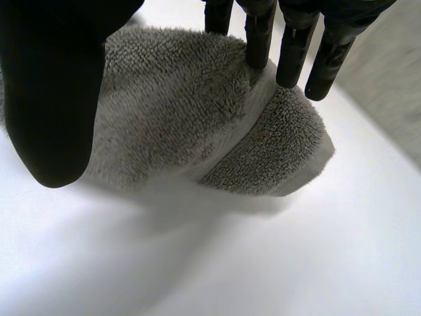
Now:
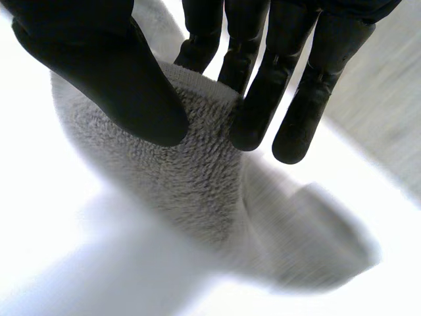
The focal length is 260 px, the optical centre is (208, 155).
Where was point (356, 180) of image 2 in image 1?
[379, 151]
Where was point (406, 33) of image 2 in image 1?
out of view
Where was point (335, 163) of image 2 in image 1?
[361, 135]
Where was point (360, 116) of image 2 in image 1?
[392, 91]
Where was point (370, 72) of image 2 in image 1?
[407, 48]
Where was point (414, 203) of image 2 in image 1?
out of view
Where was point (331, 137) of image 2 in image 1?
[362, 110]
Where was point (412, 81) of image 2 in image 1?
out of view
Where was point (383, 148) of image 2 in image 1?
[411, 122]
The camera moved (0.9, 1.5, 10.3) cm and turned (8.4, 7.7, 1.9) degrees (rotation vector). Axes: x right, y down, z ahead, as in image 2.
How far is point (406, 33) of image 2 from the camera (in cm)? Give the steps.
Same point in image 1: out of view, so can't triangulate
Estimated depth ≈ 48.1 cm
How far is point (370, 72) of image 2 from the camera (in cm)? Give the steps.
Same point in image 1: (407, 48)
Lens distortion: small
Without the rotation = (407, 48) rotated by (-8.4, -7.7, -1.9) degrees = (347, 92)
Shift in x = 347 − 370 = -23 px
Pixels from centre = 347 − 208 = 139 px
Depth = (focal length × move right − pixels from centre × move ahead) ÷ shift = (260 × 0.9 − 139 × 10.3) ÷ (-23) = (234 − 1431.7) ÷ (-23) = -1197.7 ÷ (-23) = 52.1 cm
